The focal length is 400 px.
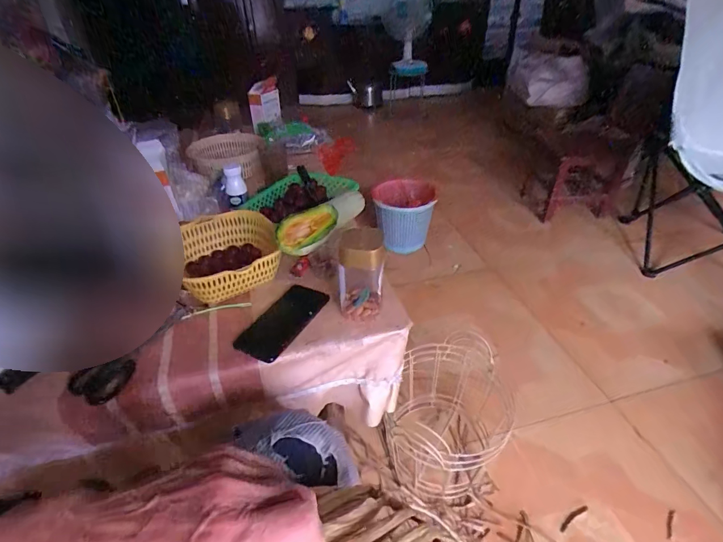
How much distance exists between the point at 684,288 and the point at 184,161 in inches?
63.09

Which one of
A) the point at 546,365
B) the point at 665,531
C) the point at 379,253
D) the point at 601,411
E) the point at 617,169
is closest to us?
the point at 379,253

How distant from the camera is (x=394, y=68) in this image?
103.46 inches

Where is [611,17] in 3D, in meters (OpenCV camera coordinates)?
(1.262, -1.281, 2.004)

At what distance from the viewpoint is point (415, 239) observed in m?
1.461

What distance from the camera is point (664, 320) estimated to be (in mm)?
1314

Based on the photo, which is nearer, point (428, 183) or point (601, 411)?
point (601, 411)

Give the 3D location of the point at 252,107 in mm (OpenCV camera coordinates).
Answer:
(-413, -617, 1499)

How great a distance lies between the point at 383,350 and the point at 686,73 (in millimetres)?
1461

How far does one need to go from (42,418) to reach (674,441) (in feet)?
4.012

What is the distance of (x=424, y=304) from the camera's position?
1402 mm

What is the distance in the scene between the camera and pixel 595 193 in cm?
168.5

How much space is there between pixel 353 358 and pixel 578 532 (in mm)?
586

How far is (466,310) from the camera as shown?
1315 mm

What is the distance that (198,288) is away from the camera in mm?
629

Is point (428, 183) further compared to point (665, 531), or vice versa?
point (428, 183)

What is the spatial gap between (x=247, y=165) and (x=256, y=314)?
565mm

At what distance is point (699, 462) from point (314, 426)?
0.935 metres

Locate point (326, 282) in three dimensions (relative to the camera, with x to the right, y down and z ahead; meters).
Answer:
(-0.060, 0.020, 0.693)

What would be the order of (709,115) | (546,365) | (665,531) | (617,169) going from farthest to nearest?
(617,169)
(709,115)
(546,365)
(665,531)

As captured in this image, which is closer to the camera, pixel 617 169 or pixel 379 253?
pixel 379 253

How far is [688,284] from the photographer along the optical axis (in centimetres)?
132.5

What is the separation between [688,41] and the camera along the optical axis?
125.5 centimetres
